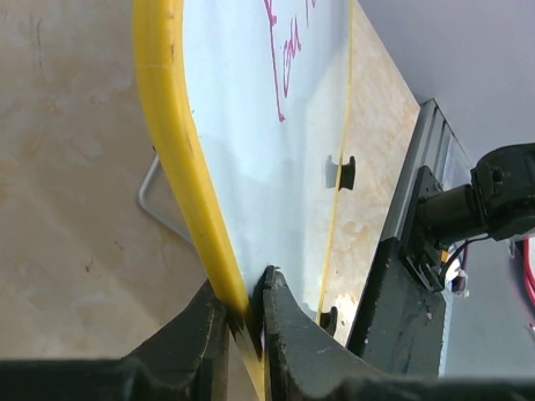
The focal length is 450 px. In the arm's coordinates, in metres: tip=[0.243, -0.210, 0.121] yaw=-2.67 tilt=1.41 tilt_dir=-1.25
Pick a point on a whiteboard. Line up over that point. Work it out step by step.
Whiteboard: at (265, 21)
Going straight down, the gripper lands at: (94, 342)
Gap right in the picture ≈ -0.038 m (as if seen from straight overhead; perspective puts the point's pixel right of the landing spot)
Gap up in the picture ≈ 0.049 m
Picture right, in the arm's axes = (cos(yaw), sin(yaw)) = (cos(-2.67), sin(-2.67)) = (-0.891, -0.454)
Picture up, in the arm's axes = (-sin(yaw), cos(yaw)) = (0.454, -0.891)
Move = gap right * picture right + gap up * picture up = -0.038 * (-0.891, -0.454) + 0.049 * (0.454, -0.891) = (0.056, -0.026) m
Goal = tip + move = (0.243, -0.210) + (0.056, -0.026) = (0.299, -0.236) m
Length of the move = sqrt(0.056^2 + (-0.026)^2) = 0.062 m
Lined up to begin with (within 0.02 m)? 0.062 >= 0.02, so no
